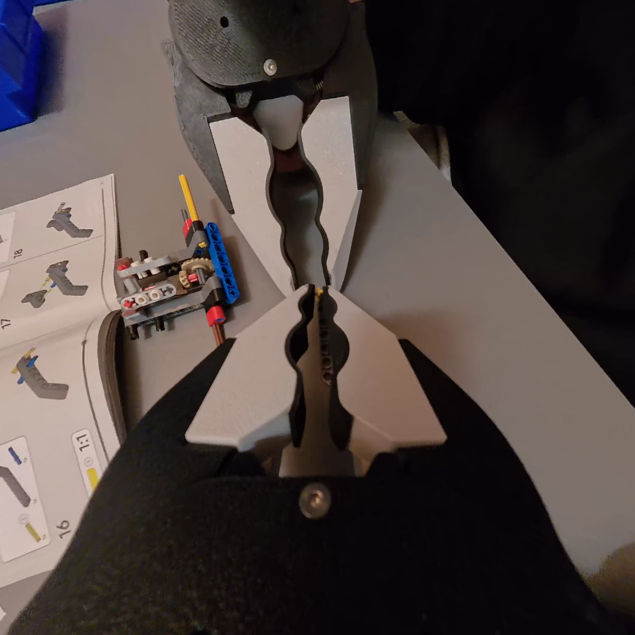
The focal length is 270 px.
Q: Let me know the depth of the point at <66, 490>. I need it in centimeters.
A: 13.6
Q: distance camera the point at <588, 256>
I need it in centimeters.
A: 15.7
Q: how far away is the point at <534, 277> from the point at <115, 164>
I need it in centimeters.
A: 34.3
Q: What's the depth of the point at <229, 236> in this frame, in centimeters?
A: 19.7
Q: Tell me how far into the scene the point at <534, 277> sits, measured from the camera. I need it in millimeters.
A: 172
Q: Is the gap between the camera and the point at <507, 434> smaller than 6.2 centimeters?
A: Nope
